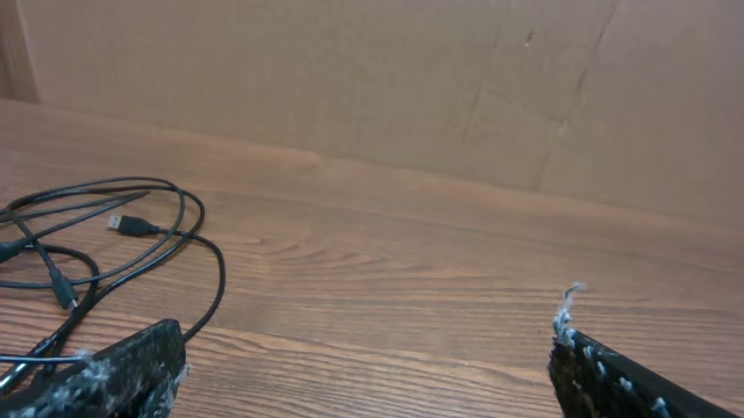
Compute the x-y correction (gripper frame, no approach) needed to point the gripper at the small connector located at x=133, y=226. left by 9.1 in / down by 4.0 in
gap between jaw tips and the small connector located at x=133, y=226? 13.9 in
